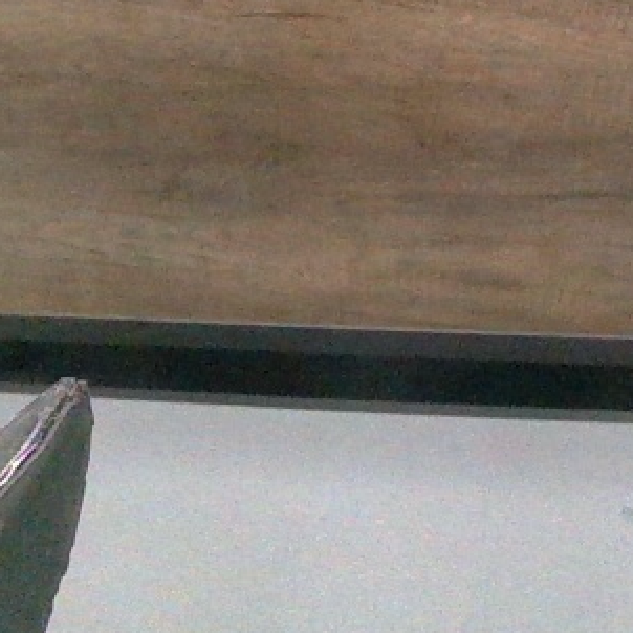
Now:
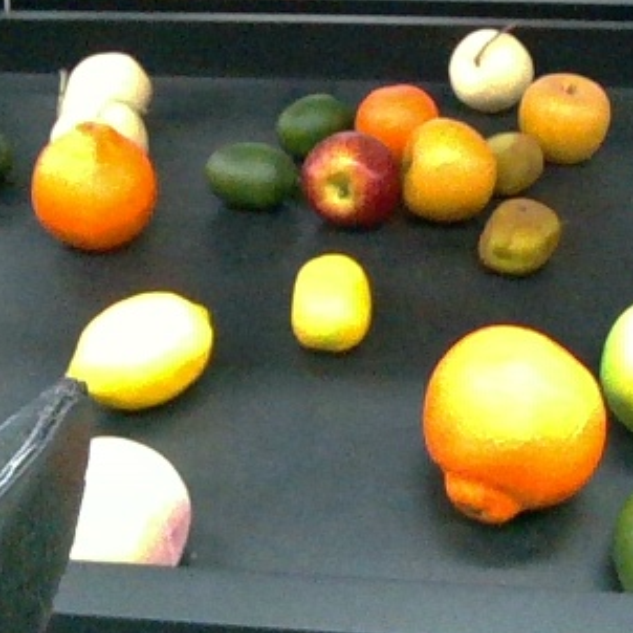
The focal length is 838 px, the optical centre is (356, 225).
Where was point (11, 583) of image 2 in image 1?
on the gripper
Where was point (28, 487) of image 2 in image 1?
on the gripper
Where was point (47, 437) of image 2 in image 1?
on the gripper
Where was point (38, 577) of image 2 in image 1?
on the gripper
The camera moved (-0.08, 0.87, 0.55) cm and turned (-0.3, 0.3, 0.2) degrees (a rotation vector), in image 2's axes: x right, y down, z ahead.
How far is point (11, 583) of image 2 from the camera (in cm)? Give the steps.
Match in image 1: it moves with the camera, so can't triangulate
Depth ≈ 8.1 cm
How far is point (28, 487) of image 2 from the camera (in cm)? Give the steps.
Match in image 1: it moves with the camera, so can't triangulate
Depth ≈ 8.2 cm
